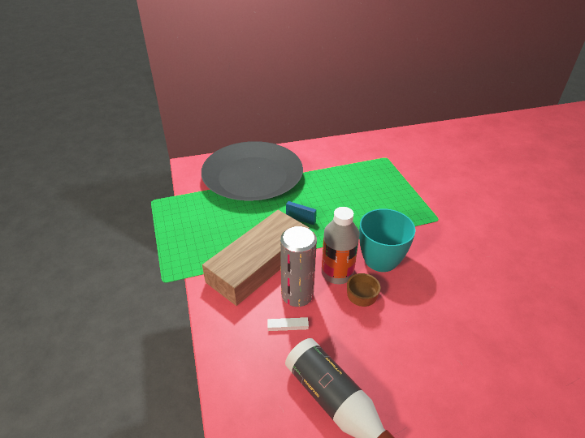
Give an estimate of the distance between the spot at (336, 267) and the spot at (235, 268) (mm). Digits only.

164

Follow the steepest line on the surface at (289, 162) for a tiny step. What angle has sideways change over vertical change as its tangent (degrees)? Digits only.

60

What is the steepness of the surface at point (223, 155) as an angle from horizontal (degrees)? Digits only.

31

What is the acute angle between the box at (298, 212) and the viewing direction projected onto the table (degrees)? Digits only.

65

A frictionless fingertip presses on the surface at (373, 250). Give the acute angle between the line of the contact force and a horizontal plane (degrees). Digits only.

5

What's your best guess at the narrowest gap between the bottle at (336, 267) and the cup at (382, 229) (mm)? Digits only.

11

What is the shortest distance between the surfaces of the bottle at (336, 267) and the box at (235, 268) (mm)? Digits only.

49

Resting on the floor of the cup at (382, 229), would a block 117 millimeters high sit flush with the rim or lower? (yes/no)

no

